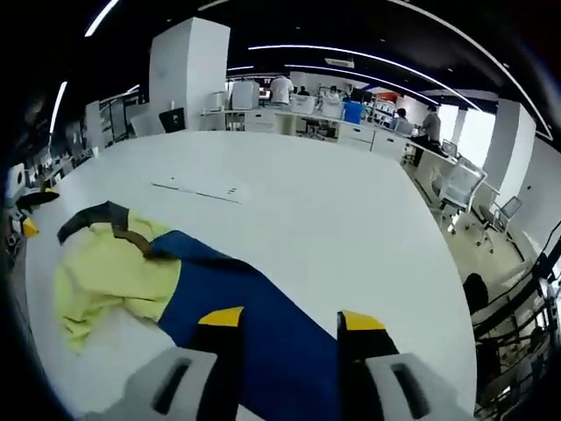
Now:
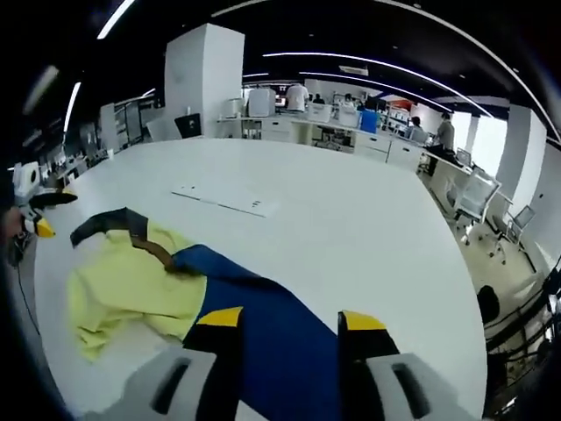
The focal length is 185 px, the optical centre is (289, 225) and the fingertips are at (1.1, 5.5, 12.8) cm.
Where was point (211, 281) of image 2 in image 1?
[185, 264]
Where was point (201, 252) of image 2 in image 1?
[178, 238]
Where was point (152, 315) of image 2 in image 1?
[129, 298]
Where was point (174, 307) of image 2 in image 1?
[151, 291]
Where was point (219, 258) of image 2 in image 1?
[194, 242]
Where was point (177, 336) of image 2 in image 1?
[152, 318]
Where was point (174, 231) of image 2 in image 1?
[154, 221]
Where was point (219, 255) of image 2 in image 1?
[194, 240]
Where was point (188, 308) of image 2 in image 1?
[164, 291]
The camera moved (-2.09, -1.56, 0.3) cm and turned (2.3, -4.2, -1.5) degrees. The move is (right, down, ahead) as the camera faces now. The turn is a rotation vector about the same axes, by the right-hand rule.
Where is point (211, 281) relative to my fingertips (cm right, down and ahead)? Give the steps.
Same point in image 1: (185, 264)
Lens distortion: too large to triangulate
Estimated depth ≈ 22.0 cm
Right of the camera ≈ -10.2 cm
Down from the camera ≈ 7.4 cm
Offset = (right, down, depth) − fingertips = (-10.2, 7.4, 22.0) − (1.1, 5.5, 12.8) = (-11.3, 1.9, 9.2) cm
Between the fingers? no
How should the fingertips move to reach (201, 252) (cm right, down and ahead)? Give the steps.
Same point in image 1: (178, 238)
Lens distortion: too large to triangulate
Estimated depth ≈ 24.4 cm
Right of the camera ≈ -12.6 cm
Down from the camera ≈ 4.0 cm
Offset = (right, down, depth) − fingertips = (-12.6, 4.0, 24.4) − (1.1, 5.5, 12.8) = (-13.7, -1.5, 11.6) cm
Between the fingers? no
